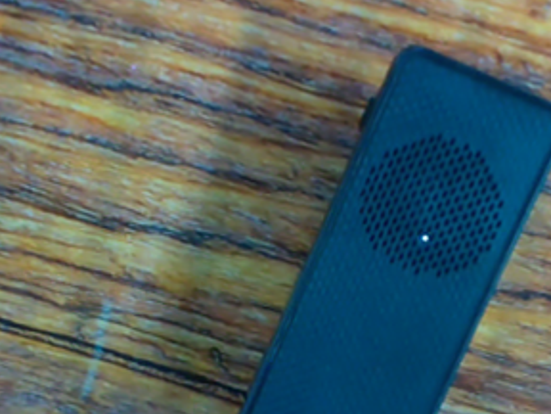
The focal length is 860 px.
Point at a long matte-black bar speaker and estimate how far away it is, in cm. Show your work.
Location: (462, 137)
Endpoints: (301, 275), (465, 348)
Size in the image = √((465 − 301)² + (348 − 275)²) = 180 px
Actual size ≈ 5.7 cm
Distance from the camera = focal length × actual size / size in the image = 860 × 5.7 / 180 = 27.2 cm
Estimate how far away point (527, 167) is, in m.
0.27
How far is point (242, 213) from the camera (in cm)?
32.6
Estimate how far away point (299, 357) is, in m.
0.28
